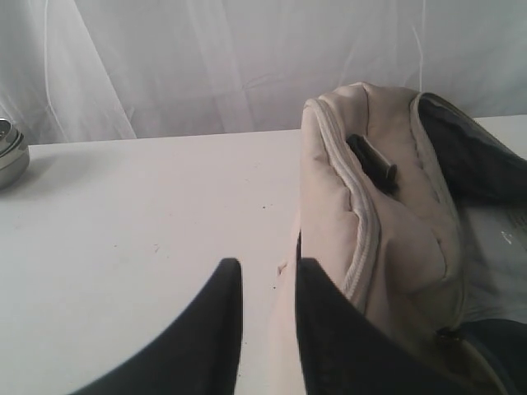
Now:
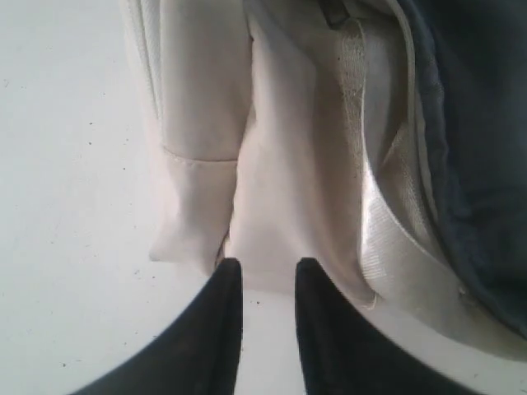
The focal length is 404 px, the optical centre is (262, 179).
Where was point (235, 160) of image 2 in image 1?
out of view
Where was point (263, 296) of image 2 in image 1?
out of view
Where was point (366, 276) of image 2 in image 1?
out of view
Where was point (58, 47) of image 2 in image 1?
[200, 223]
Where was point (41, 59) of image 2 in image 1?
[186, 232]
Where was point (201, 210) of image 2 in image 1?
out of view
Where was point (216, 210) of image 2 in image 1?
out of view
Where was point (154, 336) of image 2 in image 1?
on the gripper
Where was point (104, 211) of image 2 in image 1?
out of view
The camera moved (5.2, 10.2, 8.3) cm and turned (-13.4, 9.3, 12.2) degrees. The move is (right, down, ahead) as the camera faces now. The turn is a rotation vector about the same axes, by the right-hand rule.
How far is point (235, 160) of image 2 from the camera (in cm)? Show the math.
Same point in image 1: out of view, so can't triangulate
Depth: about 15.8 cm
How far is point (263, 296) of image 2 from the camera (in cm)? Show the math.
Same point in image 1: out of view, so can't triangulate
Depth: about 21.0 cm
